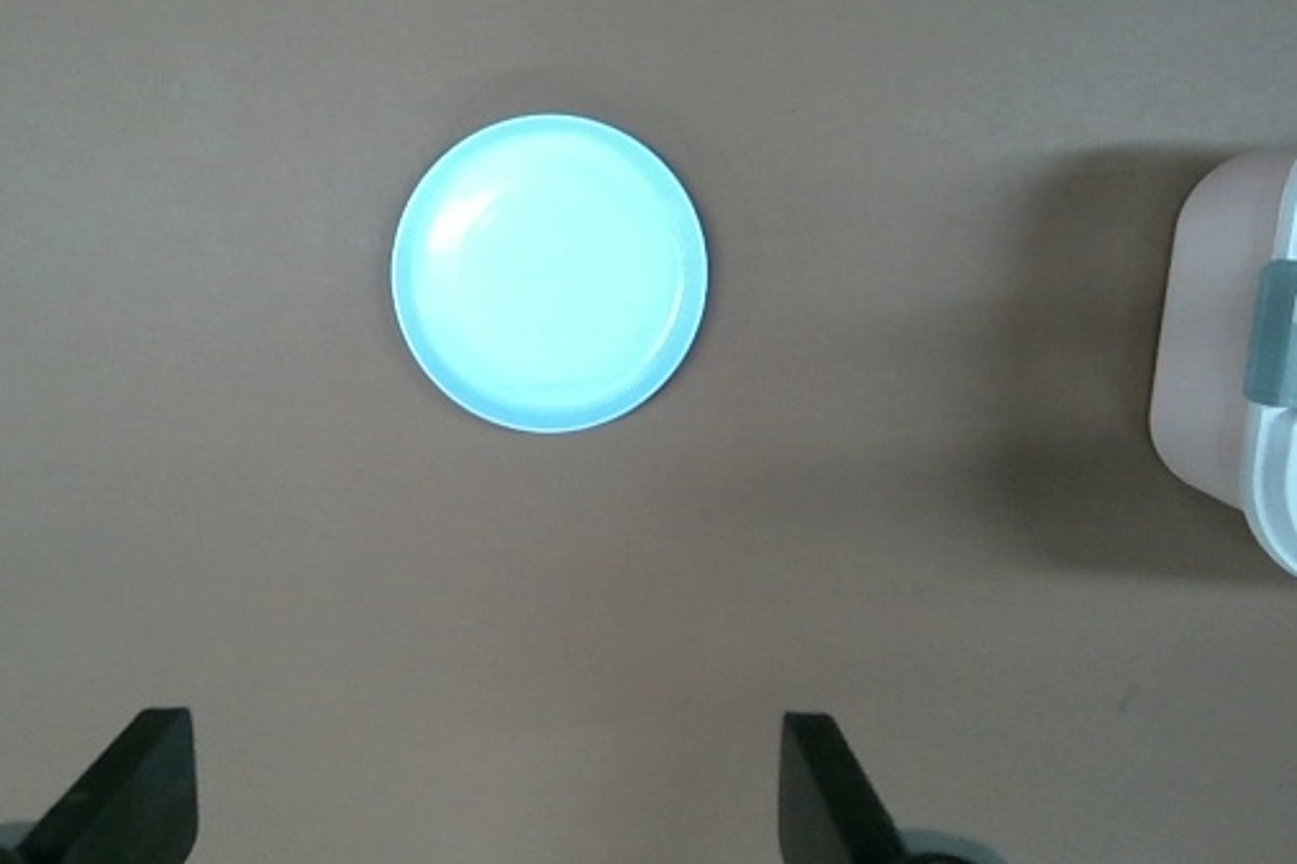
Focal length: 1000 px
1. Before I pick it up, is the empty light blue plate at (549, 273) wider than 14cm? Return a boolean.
true
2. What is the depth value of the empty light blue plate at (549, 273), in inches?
approximately 23.5in
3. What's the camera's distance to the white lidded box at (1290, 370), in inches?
approximately 17.0in
